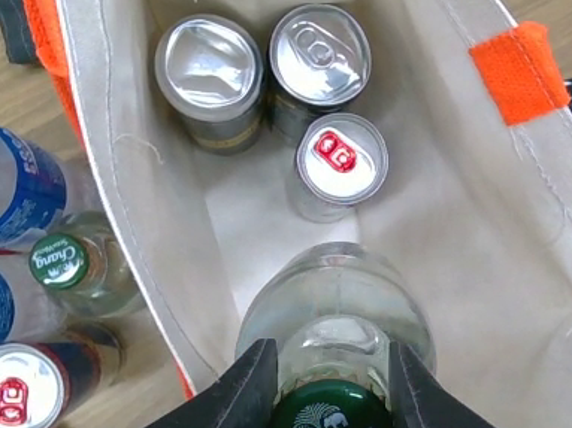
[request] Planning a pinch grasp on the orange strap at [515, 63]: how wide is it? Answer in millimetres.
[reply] 32 mm
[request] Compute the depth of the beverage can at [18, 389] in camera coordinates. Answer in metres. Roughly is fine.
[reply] 0.30 m
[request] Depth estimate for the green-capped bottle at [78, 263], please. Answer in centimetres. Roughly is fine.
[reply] 27 cm
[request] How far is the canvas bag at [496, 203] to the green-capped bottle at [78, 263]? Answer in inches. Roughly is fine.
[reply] 9 in
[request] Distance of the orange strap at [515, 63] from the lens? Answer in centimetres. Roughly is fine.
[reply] 24 cm
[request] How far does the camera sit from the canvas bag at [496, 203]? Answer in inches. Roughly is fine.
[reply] 13 in
